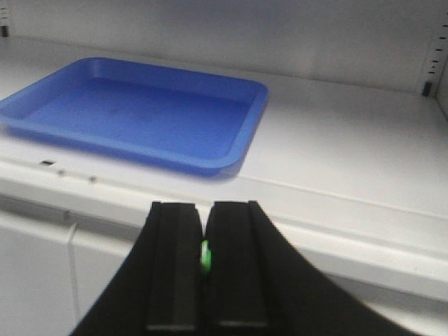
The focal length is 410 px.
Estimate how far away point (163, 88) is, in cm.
67.9
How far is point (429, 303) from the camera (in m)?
0.375
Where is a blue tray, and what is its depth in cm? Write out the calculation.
Position in the image: (186, 121)
Edge pixels: (16, 92), (253, 132)
Span in pixels = sqrt((253 - 16)^2 + (132 - 92)^2) = 240 px
Real span: about 32.8 cm
Depth = focal length * real span / span in pixels = 410 * 32.8 / 240 = 56.0 cm
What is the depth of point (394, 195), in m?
0.452
